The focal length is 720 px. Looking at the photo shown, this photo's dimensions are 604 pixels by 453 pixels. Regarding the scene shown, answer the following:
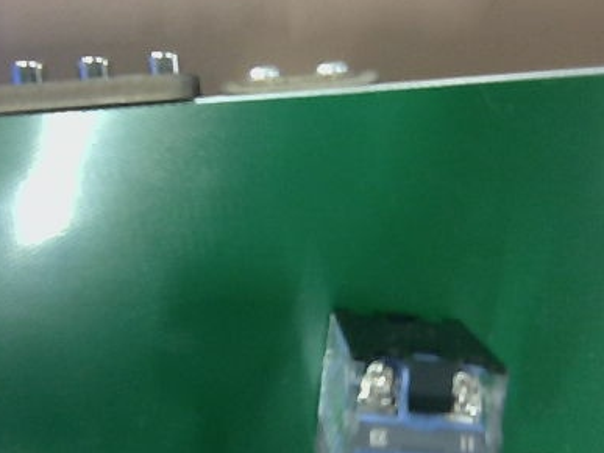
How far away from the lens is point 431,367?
0.451ft

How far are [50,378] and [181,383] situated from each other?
0.029 metres

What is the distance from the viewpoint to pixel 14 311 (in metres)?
0.158

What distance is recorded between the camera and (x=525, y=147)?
15.9 cm

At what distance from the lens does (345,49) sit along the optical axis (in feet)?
0.715

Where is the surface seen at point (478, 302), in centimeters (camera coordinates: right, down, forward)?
(4.0, 1.7, 16.5)

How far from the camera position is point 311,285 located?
162mm

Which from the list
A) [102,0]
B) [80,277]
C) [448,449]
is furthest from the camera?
[102,0]

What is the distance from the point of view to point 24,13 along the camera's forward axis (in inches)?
8.32

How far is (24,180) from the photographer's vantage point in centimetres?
15.3

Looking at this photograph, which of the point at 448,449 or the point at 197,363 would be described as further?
the point at 197,363

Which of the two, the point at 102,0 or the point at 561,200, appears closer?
the point at 561,200

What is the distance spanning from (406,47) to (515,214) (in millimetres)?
78

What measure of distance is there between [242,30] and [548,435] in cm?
13.9

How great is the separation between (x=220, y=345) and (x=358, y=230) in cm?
4.0

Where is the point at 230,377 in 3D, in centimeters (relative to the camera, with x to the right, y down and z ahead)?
(-1.6, 3.4, 16.4)

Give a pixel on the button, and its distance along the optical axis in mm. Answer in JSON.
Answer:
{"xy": [411, 435], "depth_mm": 135}

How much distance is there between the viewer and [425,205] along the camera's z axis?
0.160m
